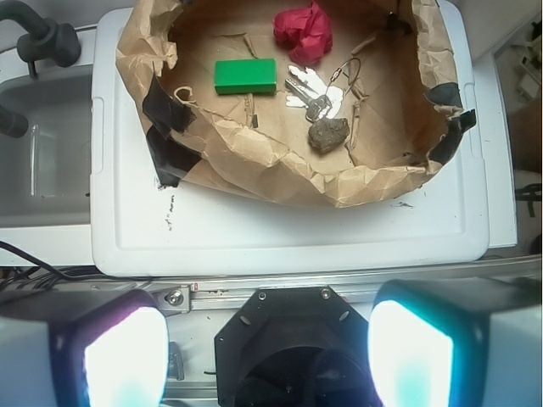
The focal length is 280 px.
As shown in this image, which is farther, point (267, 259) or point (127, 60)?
point (267, 259)

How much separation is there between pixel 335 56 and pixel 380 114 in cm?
7.5

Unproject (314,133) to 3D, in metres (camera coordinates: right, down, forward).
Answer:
(0.055, -0.072, 0.272)

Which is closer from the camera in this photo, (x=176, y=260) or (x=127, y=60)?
(x=127, y=60)

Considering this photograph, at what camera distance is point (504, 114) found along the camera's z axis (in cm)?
28.4

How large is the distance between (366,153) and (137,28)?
22.8 centimetres

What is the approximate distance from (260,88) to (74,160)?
0.735 feet

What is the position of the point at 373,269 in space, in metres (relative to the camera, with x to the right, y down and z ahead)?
(0.118, 0.063, 0.283)

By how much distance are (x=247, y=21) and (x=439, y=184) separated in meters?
0.26

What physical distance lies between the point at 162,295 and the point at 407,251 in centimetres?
25.5

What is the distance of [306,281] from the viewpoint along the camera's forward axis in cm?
28.2

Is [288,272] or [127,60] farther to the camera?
[288,272]

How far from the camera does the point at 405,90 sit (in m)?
0.28

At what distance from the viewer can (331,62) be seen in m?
0.28

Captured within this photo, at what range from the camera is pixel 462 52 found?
11.27 inches

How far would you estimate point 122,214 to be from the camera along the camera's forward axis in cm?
29.2

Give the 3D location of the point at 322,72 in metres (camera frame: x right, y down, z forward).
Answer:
(0.066, -0.138, 0.280)

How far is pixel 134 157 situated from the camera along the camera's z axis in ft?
0.96

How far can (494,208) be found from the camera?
0.924ft

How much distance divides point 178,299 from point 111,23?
314 millimetres

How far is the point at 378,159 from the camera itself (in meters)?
0.28
